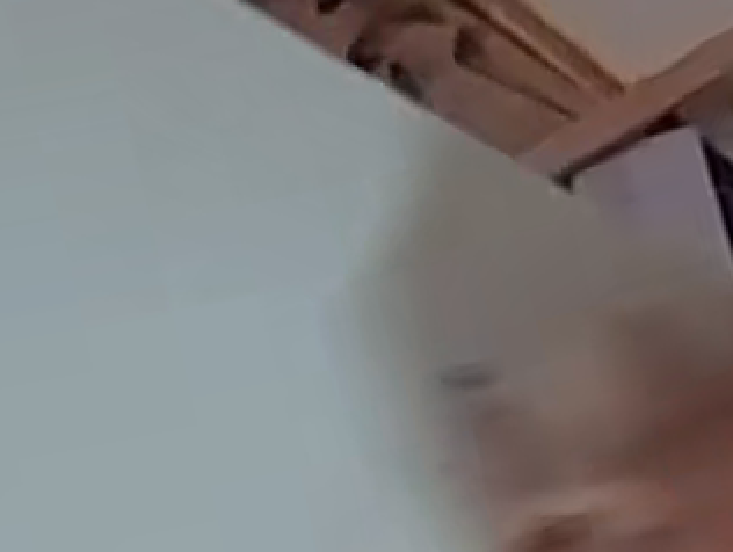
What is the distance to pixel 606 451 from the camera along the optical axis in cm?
48.4

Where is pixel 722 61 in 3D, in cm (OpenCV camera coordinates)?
(29.4, -17.7, 139.1)

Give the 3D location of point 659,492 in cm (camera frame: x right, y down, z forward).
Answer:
(7.9, 5.8, 46.1)

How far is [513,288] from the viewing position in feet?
1.859

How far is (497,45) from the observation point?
1.492 meters

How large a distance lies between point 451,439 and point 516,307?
0.178 feet

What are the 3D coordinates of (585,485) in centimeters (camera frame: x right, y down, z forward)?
(6.1, 5.8, 47.6)

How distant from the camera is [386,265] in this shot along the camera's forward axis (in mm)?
570

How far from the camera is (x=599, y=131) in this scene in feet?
4.542

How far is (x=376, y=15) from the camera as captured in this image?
149.8 centimetres

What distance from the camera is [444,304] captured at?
1.843ft

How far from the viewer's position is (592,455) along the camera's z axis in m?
0.486

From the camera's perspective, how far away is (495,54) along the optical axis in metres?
1.489
